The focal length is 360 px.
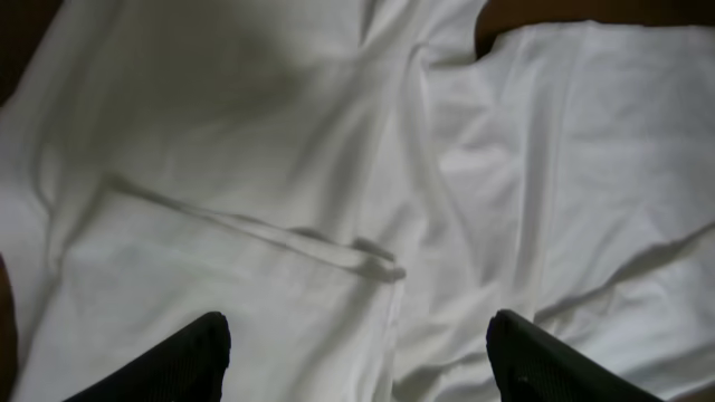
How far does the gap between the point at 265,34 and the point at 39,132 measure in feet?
0.378

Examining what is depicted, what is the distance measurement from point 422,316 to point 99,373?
0.174 m

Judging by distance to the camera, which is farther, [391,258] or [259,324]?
[391,258]

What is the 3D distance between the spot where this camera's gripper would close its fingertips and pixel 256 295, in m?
0.113

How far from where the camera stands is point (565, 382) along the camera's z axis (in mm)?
63

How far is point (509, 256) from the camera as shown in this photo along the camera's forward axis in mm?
260

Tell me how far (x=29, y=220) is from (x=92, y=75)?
7.1 cm

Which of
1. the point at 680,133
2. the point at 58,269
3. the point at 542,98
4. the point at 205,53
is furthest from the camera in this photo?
the point at 680,133

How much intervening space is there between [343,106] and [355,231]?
2.91 inches

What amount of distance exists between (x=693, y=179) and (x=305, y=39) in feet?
1.273

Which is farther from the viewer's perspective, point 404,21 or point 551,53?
point 551,53

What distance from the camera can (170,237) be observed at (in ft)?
0.585

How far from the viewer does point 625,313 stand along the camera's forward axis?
307 mm

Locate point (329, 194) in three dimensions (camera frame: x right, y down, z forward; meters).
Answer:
(-0.018, -0.004, 0.209)

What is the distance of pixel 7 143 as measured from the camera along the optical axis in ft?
0.508

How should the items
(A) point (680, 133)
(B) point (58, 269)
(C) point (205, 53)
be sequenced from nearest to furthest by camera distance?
(B) point (58, 269) → (C) point (205, 53) → (A) point (680, 133)

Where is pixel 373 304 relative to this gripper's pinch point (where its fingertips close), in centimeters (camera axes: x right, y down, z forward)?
(0.9, 2.8, 12.4)

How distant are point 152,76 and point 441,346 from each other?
22.9cm

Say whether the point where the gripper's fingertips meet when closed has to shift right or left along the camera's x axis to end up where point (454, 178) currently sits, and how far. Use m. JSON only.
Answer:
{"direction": "right", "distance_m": 0.063}

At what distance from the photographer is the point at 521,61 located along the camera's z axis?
0.266 metres

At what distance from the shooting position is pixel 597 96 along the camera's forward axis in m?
0.298

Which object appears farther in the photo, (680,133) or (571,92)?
(680,133)

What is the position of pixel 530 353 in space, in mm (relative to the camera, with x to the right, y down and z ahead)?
(35, 32, 75)

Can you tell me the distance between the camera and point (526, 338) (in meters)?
0.076

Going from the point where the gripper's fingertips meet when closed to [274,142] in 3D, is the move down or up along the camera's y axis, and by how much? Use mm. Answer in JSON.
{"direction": "up", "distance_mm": 66}

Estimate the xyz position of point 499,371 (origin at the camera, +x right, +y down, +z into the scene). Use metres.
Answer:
(0.035, 0.042, 0.090)

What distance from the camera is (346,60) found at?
0.215 meters
